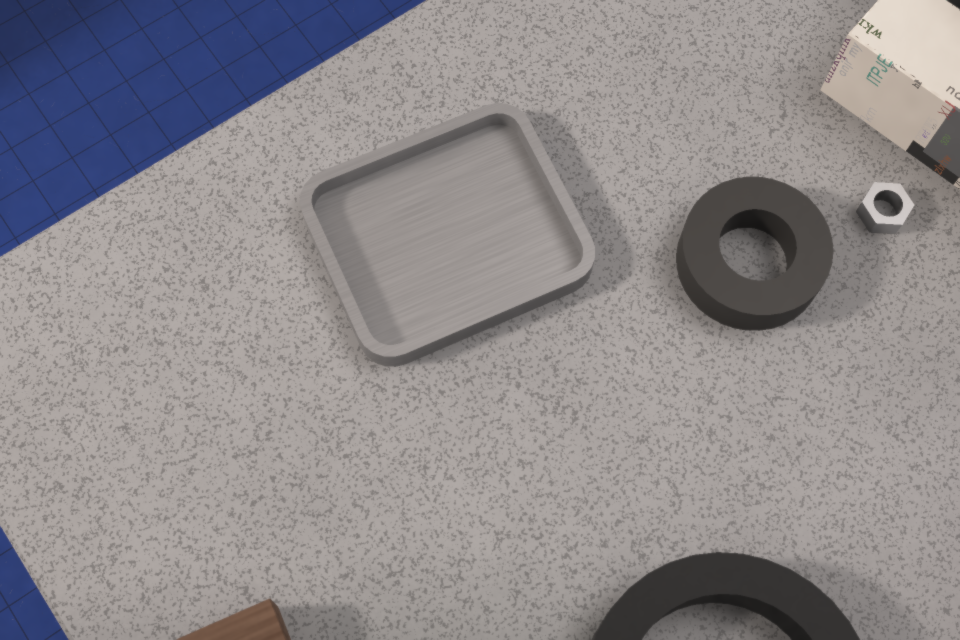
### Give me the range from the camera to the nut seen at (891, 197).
The camera is separated from the nut seen at (891, 197) by 57.3 centimetres.

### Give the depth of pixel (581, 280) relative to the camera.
The estimated depth of pixel (581, 280) from the camera is 55.4 centimetres.

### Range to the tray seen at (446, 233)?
The distance between the lens and the tray seen at (446, 233) is 56.7 centimetres.

